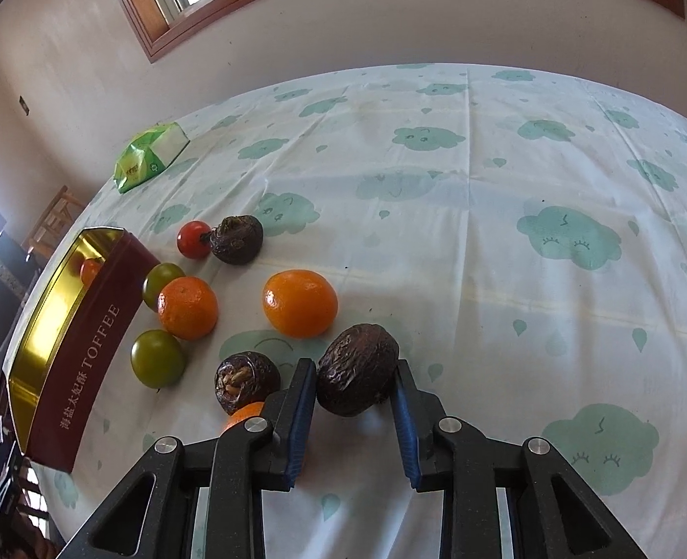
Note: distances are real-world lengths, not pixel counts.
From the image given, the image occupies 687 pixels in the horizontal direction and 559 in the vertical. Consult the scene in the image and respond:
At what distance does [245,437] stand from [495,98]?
371 mm

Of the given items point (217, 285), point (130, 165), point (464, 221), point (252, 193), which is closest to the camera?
point (464, 221)

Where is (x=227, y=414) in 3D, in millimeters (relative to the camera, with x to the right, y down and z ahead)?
(-63, 72, 144)

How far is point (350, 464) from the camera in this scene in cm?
11.4

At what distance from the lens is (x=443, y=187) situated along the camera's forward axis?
19.6 centimetres

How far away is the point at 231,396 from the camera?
0.128 metres

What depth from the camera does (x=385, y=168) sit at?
22.5 centimetres

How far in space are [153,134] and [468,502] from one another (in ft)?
1.810

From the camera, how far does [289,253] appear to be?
0.653 feet

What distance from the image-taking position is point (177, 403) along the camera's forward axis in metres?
0.155

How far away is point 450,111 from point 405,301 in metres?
0.226

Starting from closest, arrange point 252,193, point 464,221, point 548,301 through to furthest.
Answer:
point 548,301
point 464,221
point 252,193

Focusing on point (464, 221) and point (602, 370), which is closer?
point (602, 370)

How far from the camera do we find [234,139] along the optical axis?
366mm

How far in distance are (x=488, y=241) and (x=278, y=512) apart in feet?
0.596

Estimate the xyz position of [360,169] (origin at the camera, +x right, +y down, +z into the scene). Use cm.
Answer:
(1.3, -8.8, 23.3)

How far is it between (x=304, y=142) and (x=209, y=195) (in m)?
0.113

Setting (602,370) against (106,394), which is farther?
(106,394)

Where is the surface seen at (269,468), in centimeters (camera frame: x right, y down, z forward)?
(-1.9, 4.7, 6.4)

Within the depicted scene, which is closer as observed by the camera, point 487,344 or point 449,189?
point 487,344

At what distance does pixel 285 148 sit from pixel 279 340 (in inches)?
8.33

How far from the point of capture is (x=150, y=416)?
0.505 ft

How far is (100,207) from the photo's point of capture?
45.6cm
